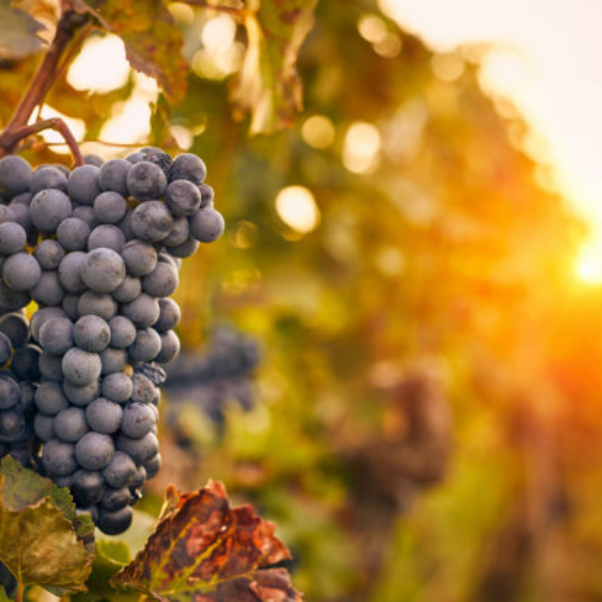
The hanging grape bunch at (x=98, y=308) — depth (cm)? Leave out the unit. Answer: 34.4
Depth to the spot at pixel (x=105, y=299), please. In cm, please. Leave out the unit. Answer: 34.5
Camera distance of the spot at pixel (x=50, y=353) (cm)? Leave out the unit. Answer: 35.2
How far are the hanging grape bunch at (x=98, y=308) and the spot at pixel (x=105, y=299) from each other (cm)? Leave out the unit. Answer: 0.4
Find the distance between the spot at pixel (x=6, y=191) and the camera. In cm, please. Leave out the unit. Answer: 36.0
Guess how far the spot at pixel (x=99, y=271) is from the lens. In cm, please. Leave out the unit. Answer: 33.4
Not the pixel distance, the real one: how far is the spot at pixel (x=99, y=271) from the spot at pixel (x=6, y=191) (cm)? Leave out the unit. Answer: 5.5
